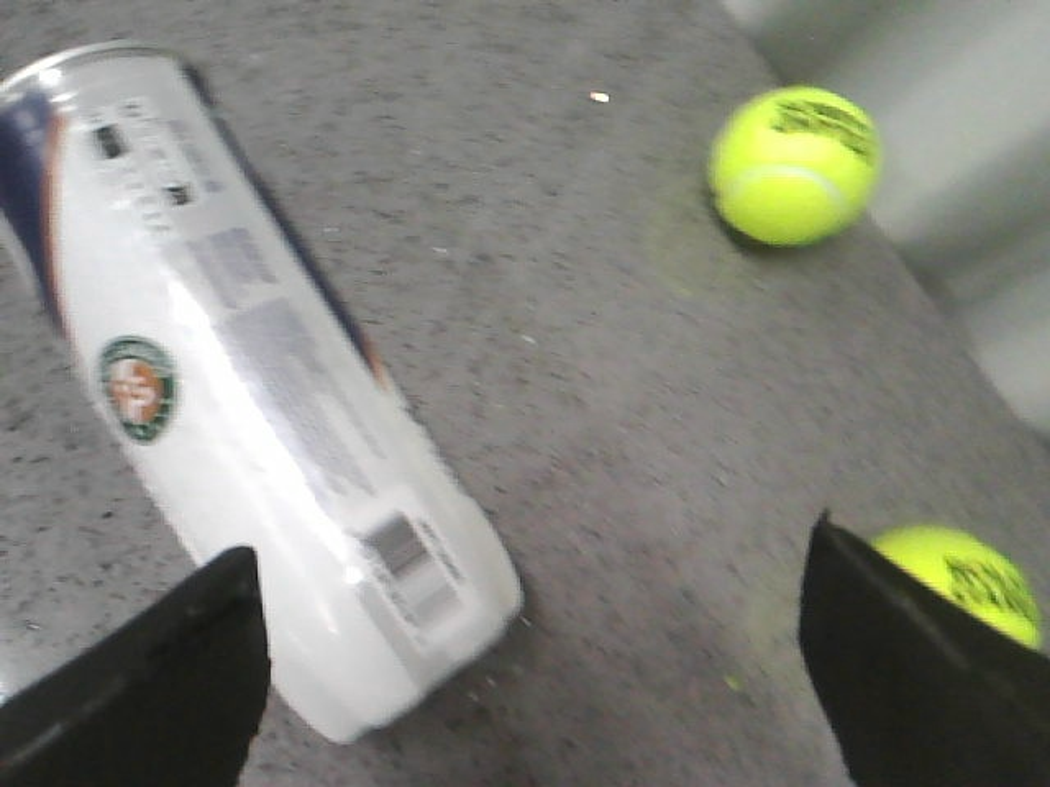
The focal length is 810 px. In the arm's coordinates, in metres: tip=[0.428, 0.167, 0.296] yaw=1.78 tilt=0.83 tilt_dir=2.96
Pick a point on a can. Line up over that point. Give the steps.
Can: at (250, 402)
Going straight down, the gripper lands at: (382, 646)
Gap right in the image ≈ -0.039 m
Gap up in the image ≈ 0.060 m
Image right, in the arm's axes = (cos(yaw), sin(yaw)) = (cos(1.78), sin(1.78)) = (-0.208, 0.978)
Image up, in the arm's axes = (-sin(yaw), cos(yaw)) = (-0.978, -0.208)
Move = gap right × image right + gap up × image up = -0.039 × (-0.208, 0.978) + 0.060 × (-0.978, -0.208) = (-0.051, -0.051) m
New position = tip + move = (0.428, 0.167) + (-0.051, -0.051) = (0.377, 0.116) m
Distance to move = √((-0.051)² + (-0.051)²) = 0.072 m
Lined up already (within 0.02 m)? 0.072 ≥ 0.02, so no
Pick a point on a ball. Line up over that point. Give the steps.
Ball: at (796, 156)
Going straight down, the gripper lands at: (382, 646)
Gap right in the image ≈ 0.157 m
Gap up in the image ≈ 0.189 m
Image right, in the arm's axes = (cos(yaw), sin(yaw)) = (cos(1.78), sin(1.78)) = (-0.208, 0.978)
Image up, in the arm's axes = (-sin(yaw), cos(yaw)) = (-0.978, -0.208)
Move = gap right × image right + gap up × image up = 0.157 × (-0.208, 0.978) + 0.189 × (-0.978, -0.208) = (-0.217, 0.114) m
New position = tip + move = (0.428, 0.167) + (-0.217, 0.114) = (0.211, 0.281) m
Distance to move = √((-0.217)² + 0.114²) = 0.245 m
Lined up already (within 0.02 m)? 0.245 ≥ 0.02, so no
